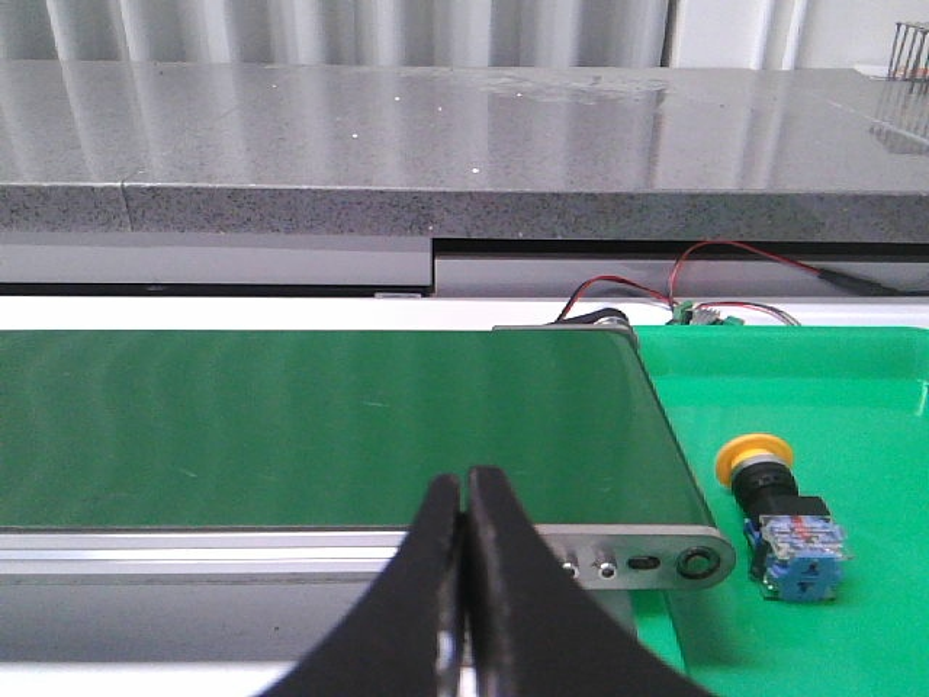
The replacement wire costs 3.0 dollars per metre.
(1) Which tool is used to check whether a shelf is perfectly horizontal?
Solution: A spirit level
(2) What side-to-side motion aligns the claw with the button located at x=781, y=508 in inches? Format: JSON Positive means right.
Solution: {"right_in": 5.5}
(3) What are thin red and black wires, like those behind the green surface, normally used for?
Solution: Carrying electricity
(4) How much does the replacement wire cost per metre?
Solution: The replacement wire costs 3.0 dollars per metre.
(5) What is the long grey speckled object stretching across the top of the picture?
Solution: It is a stone-look countertop.
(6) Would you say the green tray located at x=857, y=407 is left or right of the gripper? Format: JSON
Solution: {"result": "right"}
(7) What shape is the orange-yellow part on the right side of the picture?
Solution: It is round, like a disc.
